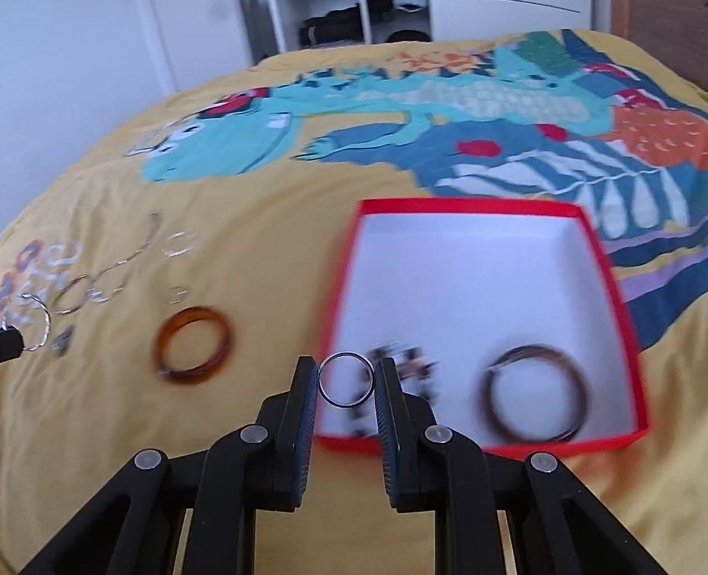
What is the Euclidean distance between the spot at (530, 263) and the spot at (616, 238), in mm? 115 mm.
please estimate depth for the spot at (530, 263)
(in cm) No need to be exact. 27 cm.
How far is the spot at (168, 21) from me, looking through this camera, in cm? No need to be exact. 151 cm.
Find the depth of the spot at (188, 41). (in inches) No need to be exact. 62 in.
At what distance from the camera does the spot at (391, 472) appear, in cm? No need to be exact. 7 cm.
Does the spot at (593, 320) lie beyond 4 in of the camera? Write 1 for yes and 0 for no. 1
